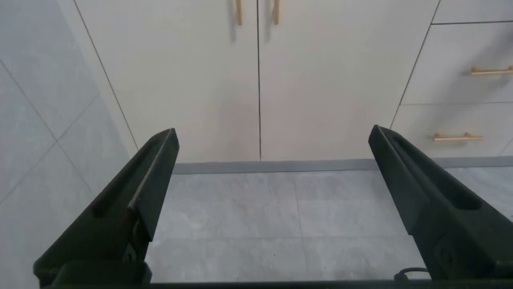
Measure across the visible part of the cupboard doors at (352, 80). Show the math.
Physical span ≈ 40.3 cm
Opposite edges: (260, 80), (407, 80)
Apparent span = 407 - 260 = 147 px
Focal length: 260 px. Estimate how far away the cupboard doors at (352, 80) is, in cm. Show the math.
Depth = focal length * physical span / apparent span = 260 * 40.3 / 147 = 71.3 cm
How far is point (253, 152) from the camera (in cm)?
88.9
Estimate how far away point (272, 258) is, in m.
0.776
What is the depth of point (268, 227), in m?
0.852
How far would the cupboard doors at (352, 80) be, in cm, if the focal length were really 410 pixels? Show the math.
Depth = focal length * physical span / apparent span = 410 * 40.3 / 147 = 112.4 cm
